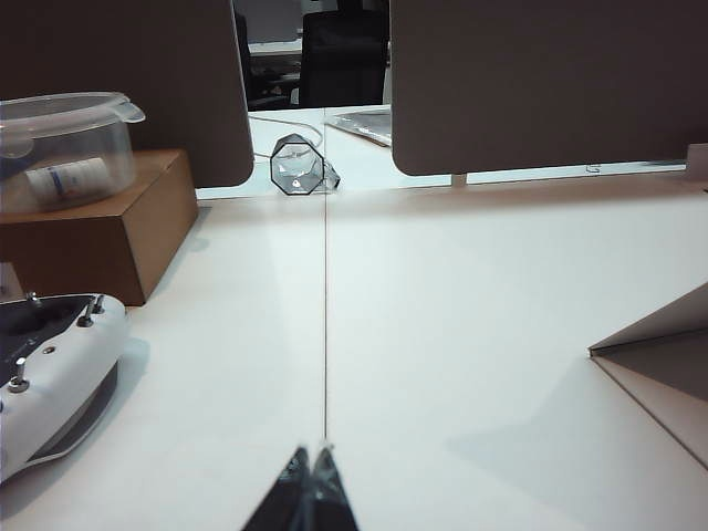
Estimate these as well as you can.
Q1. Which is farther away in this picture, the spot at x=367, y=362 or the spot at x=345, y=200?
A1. The spot at x=345, y=200

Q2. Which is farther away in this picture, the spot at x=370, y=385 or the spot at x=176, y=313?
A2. The spot at x=176, y=313

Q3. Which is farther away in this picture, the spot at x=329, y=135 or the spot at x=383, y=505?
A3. The spot at x=329, y=135

